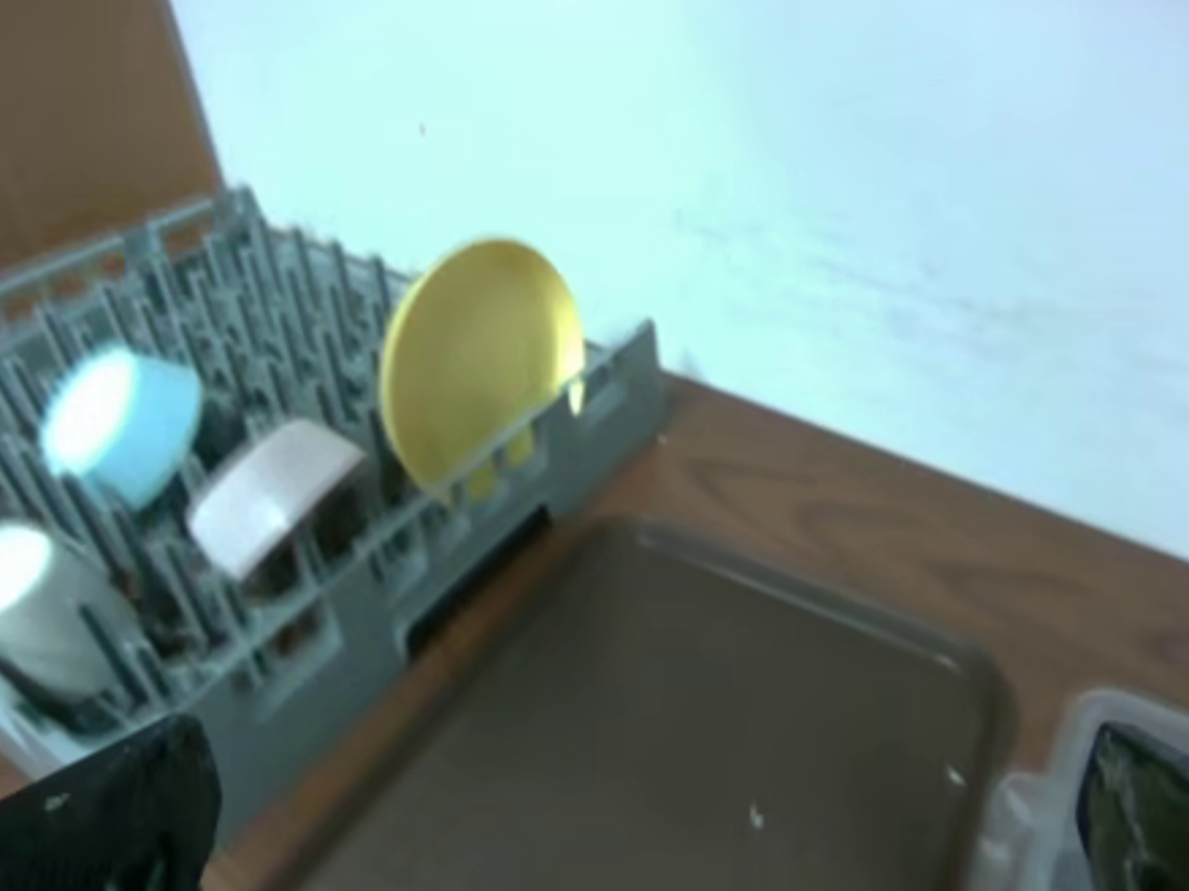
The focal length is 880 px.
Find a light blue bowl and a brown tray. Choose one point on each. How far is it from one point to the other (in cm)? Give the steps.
Light blue bowl: pixel (123, 410), depth ≈ 57.3 cm
Brown tray: pixel (689, 786), depth ≈ 48.2 cm
Offset across the image ≈ 42.4 cm
Depth offset = 57.3 - 48.2 = 9.1 cm
Total distance = sqrt(offset across the image^2 + depth offset^2) = sqrt(42.4^2 + 9.1^2) = 43.4 cm
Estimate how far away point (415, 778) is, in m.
0.49
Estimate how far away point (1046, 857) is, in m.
0.44
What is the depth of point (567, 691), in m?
0.53
